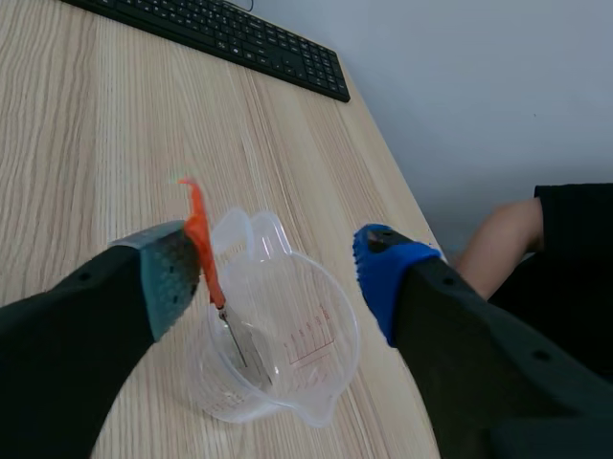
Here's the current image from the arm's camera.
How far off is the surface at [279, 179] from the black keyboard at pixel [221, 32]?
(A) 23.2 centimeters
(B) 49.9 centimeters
A
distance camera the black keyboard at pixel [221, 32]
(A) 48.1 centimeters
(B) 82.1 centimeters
A
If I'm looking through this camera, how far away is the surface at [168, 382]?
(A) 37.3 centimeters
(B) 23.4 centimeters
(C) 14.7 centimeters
B
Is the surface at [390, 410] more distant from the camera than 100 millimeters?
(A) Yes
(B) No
A
